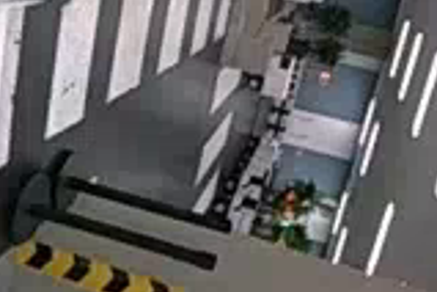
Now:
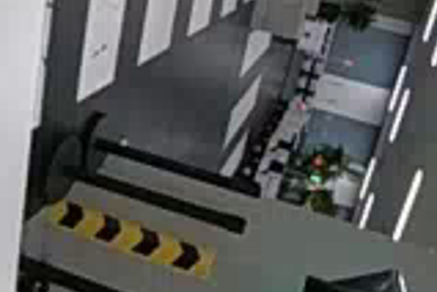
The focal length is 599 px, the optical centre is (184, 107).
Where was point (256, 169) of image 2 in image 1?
[229, 205]
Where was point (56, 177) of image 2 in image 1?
[23, 216]
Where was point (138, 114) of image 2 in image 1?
[108, 152]
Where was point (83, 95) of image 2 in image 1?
[52, 132]
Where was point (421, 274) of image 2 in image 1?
out of view
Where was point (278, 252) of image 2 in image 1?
[250, 288]
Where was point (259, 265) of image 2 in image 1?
out of view
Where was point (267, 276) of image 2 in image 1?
out of view
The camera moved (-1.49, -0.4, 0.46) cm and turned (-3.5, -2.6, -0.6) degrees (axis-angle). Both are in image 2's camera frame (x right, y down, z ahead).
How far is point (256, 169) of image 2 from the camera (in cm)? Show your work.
In image 1: (229, 205)
Lens distortion: small
Corrected for the turn = (229, 205) rotated by (3.5, 2.6, 0.6) degrees = (255, 169)
Shift in x = 255 − 256 = -1 px, too small to triangulate
Depth by eye ≈ 977.9 cm
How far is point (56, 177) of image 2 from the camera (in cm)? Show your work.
In image 1: (23, 216)
Lens distortion: small
Corrected for the turn = (23, 216) rotated by (3.5, 2.6, 0.6) degrees = (52, 176)
Shift in x = 52 − 56 = -4 px, too small to triangulate
Depth by eye ≈ 271.0 cm
